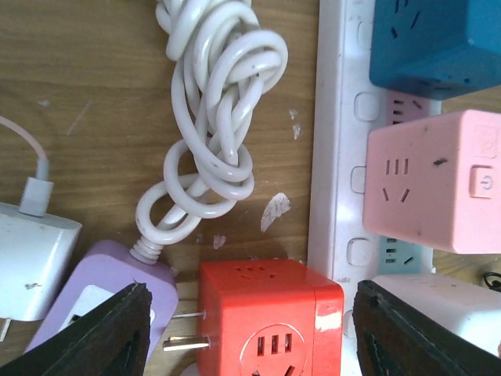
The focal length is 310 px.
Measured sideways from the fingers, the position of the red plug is 0.8 cm right.
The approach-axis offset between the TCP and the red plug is 2.0 cm.
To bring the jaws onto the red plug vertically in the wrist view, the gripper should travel 3.1 cm down.
